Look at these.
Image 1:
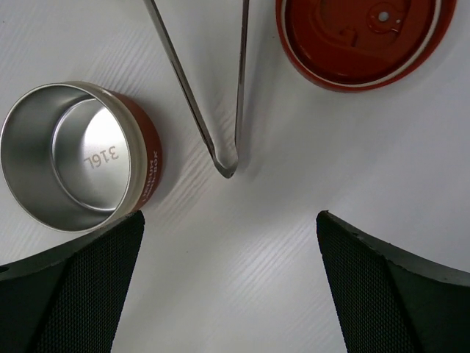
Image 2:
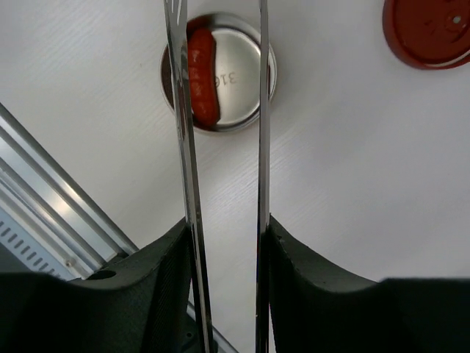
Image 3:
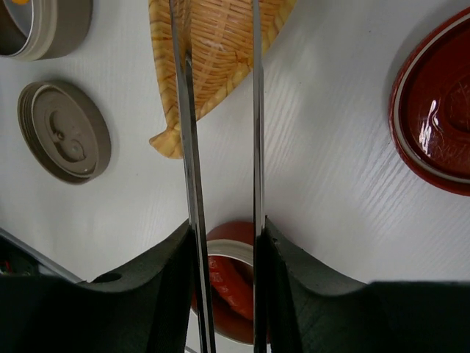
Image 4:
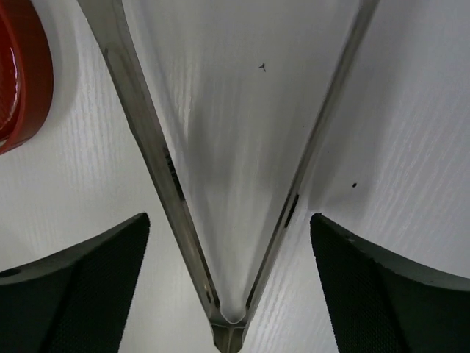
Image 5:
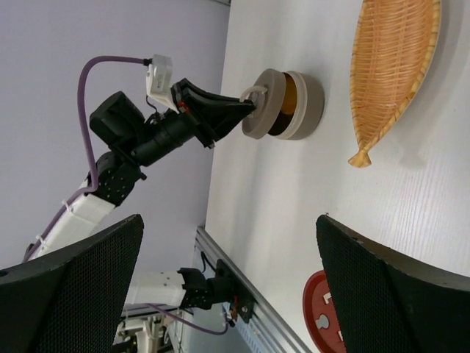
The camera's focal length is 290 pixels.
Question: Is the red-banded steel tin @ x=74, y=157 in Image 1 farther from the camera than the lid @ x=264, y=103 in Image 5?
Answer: no

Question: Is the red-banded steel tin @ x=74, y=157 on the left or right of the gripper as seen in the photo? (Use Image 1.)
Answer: left

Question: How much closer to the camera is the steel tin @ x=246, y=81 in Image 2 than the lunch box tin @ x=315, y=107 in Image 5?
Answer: 144mm

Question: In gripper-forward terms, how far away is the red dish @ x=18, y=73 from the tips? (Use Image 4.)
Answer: roughly 41mm

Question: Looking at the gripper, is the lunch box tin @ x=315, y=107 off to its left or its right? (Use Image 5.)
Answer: right

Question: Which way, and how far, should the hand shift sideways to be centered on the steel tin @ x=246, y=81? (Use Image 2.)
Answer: 17mm right

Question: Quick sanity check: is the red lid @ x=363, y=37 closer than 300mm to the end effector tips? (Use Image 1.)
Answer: yes

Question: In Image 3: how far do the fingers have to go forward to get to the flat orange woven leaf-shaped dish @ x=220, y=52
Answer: roughly 129mm

